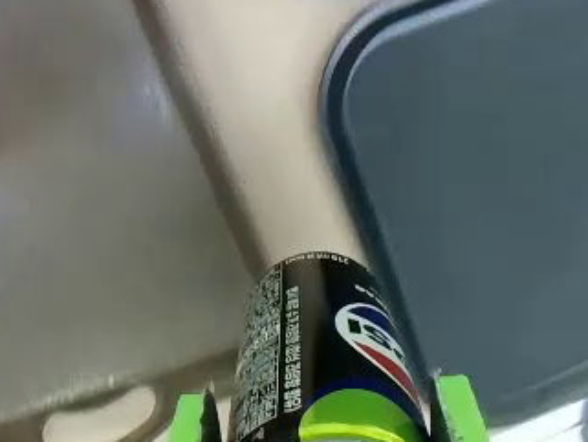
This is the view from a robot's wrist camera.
Need depth of pixel (x=453, y=342) from the camera. Roughly is fine.
Answer: 39 centimeters.
Please compare pixel (x=475, y=349) and the drink can at (x=321, y=340) and say which is nearer to the camera.
Answer: The drink can at (x=321, y=340).
Could you estimate how far pixel (x=189, y=270) is from the camera? Roughly is fine.
Answer: 37 centimeters.
Compute the depth of pixel (x=398, y=378) in camera coordinates. Roughly is fine.
Answer: 15 centimeters.
